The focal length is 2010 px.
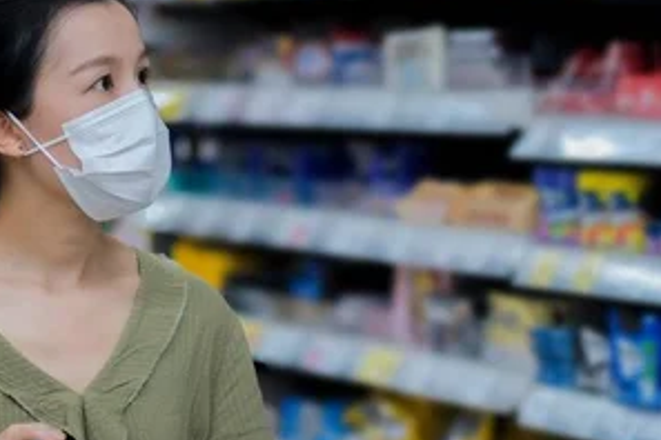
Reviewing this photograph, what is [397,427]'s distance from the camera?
4.13m

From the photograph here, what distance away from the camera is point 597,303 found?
3724 mm

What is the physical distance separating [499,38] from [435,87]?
16cm

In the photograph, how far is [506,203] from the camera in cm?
374

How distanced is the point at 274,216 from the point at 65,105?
2385 mm

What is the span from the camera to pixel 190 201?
4630 millimetres

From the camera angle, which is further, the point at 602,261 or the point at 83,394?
the point at 602,261

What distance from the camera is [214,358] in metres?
1.95

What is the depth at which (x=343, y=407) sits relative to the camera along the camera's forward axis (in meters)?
4.35

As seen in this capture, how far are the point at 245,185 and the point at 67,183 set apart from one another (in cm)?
268

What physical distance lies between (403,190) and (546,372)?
2.17 ft

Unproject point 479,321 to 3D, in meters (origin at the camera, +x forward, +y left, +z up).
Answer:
(3.99, -0.29, -0.20)

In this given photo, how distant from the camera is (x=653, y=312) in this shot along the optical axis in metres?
3.54

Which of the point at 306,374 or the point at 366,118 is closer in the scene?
the point at 366,118

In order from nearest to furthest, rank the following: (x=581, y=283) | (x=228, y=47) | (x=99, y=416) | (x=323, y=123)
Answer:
1. (x=99, y=416)
2. (x=581, y=283)
3. (x=323, y=123)
4. (x=228, y=47)

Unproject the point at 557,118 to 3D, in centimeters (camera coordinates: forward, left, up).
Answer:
(357, -40, 18)

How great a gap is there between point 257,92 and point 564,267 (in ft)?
3.54

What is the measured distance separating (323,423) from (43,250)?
2.46 m

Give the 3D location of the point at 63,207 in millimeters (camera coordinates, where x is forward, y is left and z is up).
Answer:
(1957, 261, 12)

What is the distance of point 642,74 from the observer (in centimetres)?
345

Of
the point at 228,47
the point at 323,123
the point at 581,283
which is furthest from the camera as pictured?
the point at 228,47

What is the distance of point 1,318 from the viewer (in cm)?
187

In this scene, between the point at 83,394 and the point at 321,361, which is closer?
the point at 83,394
